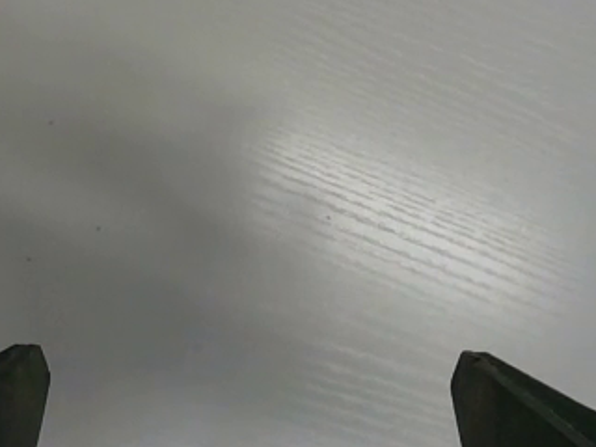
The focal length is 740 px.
lens-to-spot at (460, 250) distance (centimeters) ... 27.7
true distance the spot at (185, 431) to the spot at (172, 151) (centimeters) ... 10.5
the spot at (43, 129) / the spot at (460, 250) distance (centimeters) ... 15.9
distance the spot at (488, 213) to the spot at (112, 41) (centimeters) ... 15.0
the spot at (185, 431) range from camera (centimeters) ... 27.2
